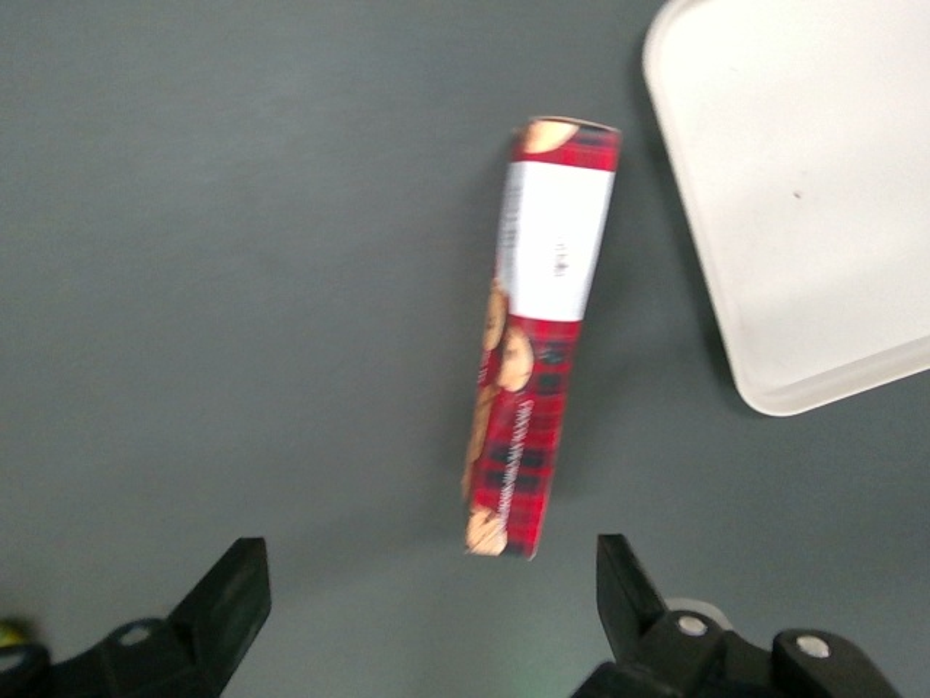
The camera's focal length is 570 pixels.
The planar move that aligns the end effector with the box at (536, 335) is 0.046 m right and 0.043 m up.
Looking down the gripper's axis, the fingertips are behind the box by 0.122 m.
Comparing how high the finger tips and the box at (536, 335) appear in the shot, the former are lower.
